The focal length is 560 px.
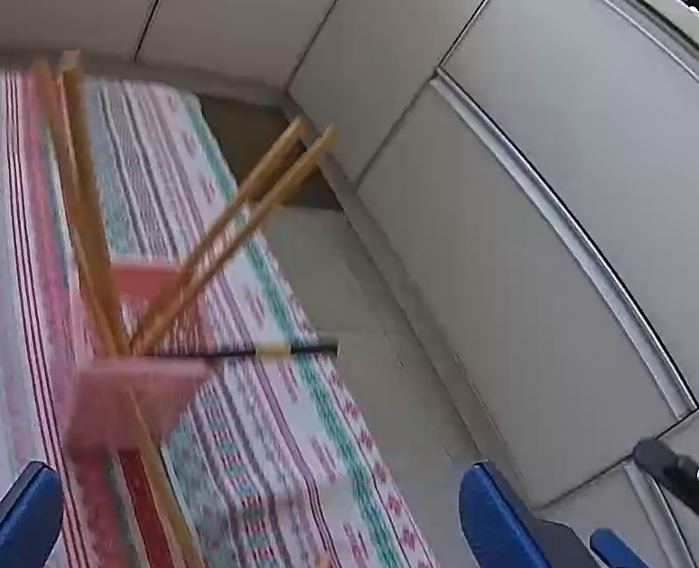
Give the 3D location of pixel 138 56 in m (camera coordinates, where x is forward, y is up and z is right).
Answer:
(1.079, 0.504, -0.439)

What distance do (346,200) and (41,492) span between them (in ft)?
3.77

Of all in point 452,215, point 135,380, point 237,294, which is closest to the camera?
point 135,380

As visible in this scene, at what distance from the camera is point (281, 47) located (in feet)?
4.05

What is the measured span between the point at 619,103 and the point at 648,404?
42.3cm

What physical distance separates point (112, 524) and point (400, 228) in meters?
0.86

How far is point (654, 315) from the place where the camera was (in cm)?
69.0

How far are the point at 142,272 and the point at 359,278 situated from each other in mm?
830

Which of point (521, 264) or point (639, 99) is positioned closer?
point (639, 99)

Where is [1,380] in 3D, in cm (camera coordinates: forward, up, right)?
(29.4, -5.8, -21.5)

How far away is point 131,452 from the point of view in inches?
12.44

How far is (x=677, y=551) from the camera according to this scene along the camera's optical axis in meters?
0.62

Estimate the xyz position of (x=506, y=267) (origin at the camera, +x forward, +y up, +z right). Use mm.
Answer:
(884, 29, 255)

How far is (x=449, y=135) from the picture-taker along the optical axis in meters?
0.97

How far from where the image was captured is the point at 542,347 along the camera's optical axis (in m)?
0.83

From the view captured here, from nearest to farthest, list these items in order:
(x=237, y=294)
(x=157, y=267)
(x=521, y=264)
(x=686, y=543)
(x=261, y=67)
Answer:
(x=157, y=267) < (x=237, y=294) < (x=686, y=543) < (x=521, y=264) < (x=261, y=67)

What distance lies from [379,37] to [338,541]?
100.9 centimetres

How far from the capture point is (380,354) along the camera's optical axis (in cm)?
99.6

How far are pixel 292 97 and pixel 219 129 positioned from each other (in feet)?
0.75

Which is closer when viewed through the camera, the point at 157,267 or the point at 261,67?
the point at 157,267

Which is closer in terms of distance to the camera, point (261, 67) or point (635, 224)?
point (635, 224)

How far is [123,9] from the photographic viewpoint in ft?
3.18

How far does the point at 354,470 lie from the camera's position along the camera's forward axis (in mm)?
394
